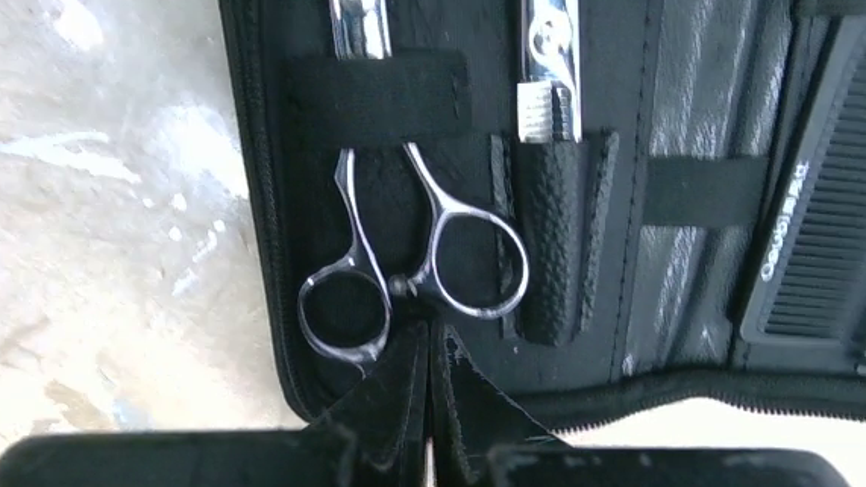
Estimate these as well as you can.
Does a 4 cm opening suffice to grasp the black elastic strap at (x=411, y=94) across its width? Write 1 for yes and 0 for no.
1
How long is the black elastic strap at (x=411, y=94) in actual size? Use a full sentence.
The longest side of the black elastic strap at (x=411, y=94) is approximately 3.8 cm.
What's the distance between the black elastic strap at (x=411, y=94) and the black case at (x=701, y=62)? Use a full sentence.
The 3D distance between the black elastic strap at (x=411, y=94) and the black case at (x=701, y=62) comes to 6.7 cm.
